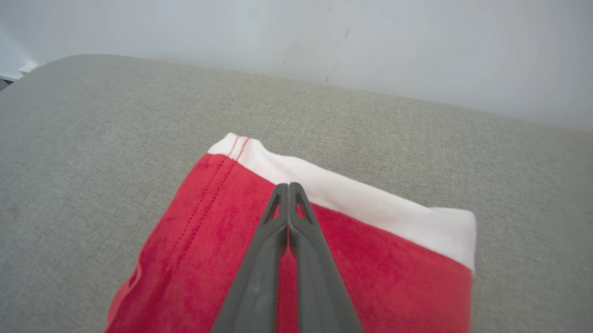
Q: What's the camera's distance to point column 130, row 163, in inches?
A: Maybe 8.1 in.
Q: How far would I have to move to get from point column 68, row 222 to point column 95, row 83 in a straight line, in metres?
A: The distance is about 0.228 m.
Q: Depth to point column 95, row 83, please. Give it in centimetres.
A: Its depth is about 30.4 cm.
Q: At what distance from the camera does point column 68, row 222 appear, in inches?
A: About 6.8 in from the camera.
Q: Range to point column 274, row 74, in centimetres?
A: Roughly 48.2 cm from the viewpoint.
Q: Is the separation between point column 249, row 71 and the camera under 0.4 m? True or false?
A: false
